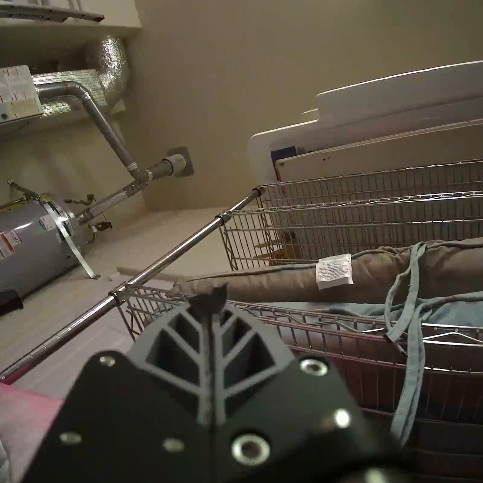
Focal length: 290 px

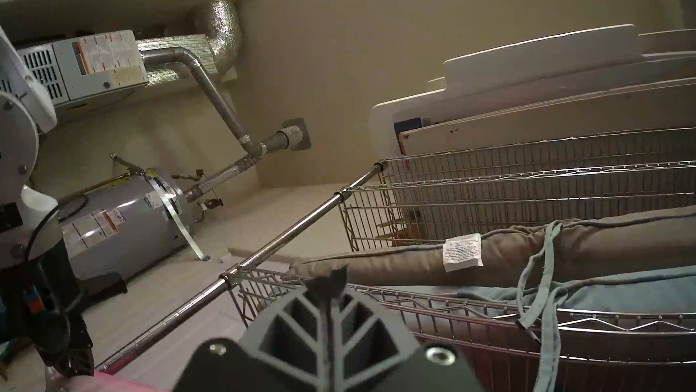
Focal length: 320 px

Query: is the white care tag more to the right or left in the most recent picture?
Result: right
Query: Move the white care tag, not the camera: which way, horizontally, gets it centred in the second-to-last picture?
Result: left
